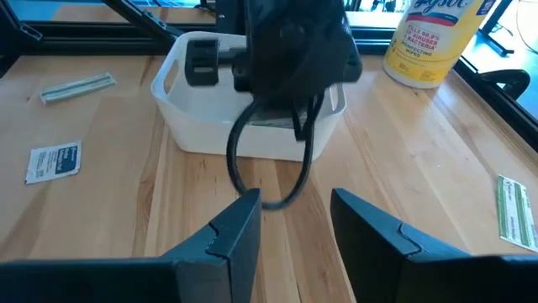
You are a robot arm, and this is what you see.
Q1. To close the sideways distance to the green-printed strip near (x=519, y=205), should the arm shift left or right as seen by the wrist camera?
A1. Right

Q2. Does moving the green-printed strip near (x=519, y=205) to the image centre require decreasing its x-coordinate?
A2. Yes

